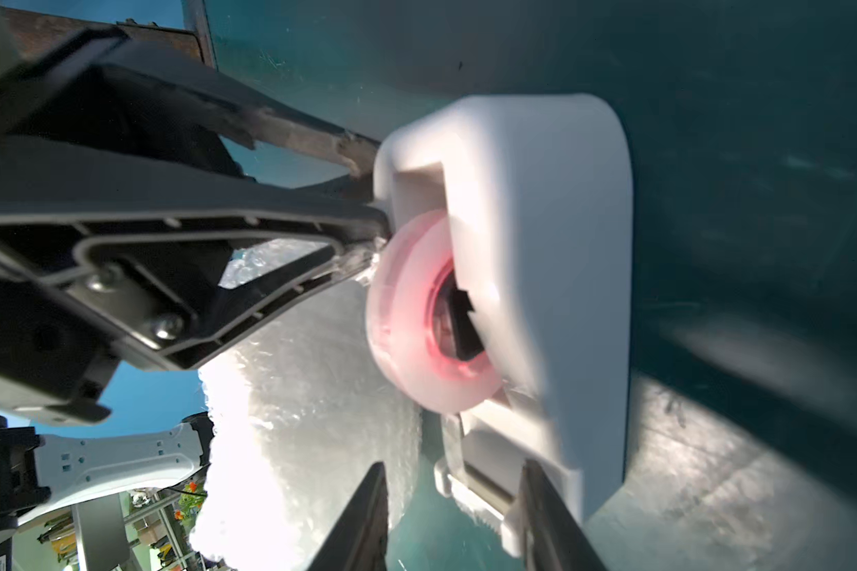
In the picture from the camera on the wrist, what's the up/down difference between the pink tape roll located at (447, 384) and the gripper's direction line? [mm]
Approximately 31 mm up.

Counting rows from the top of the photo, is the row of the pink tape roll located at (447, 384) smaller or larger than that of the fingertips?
The row number is smaller for the pink tape roll located at (447, 384).

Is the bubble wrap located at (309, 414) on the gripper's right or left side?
I'm going with left.

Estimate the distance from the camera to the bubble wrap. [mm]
Somewhere near 146 mm.

